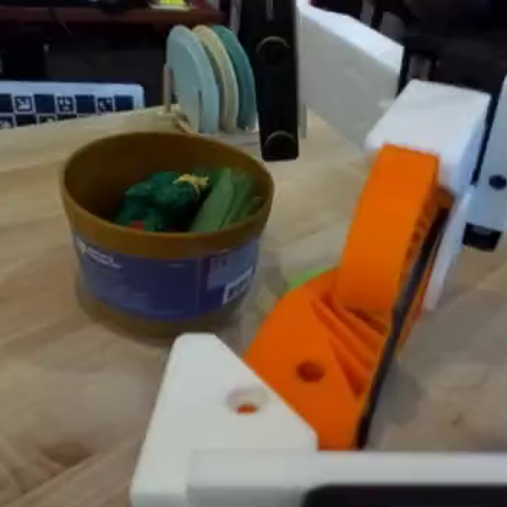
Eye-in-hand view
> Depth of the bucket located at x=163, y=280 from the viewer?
31.2 cm
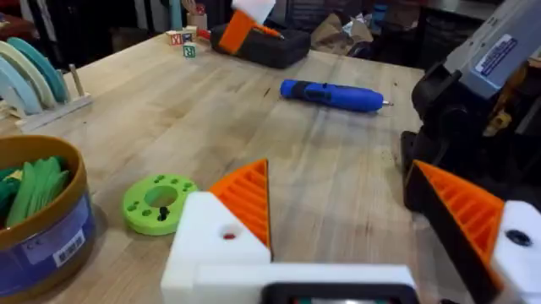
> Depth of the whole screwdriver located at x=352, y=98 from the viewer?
59.7 cm
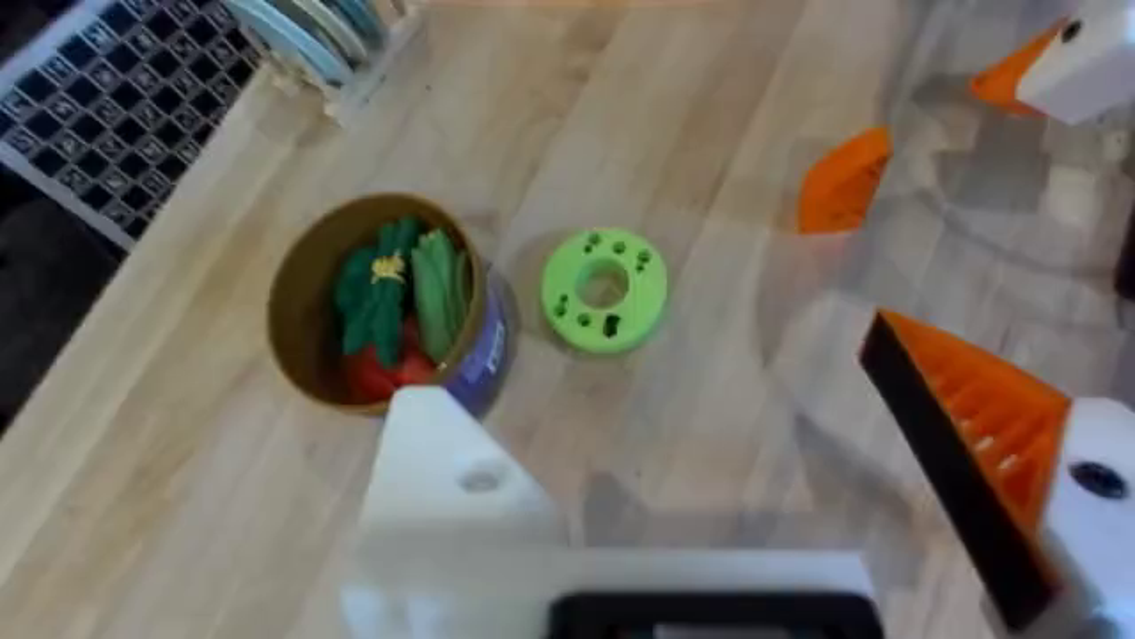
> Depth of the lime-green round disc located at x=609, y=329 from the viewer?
44.1 cm
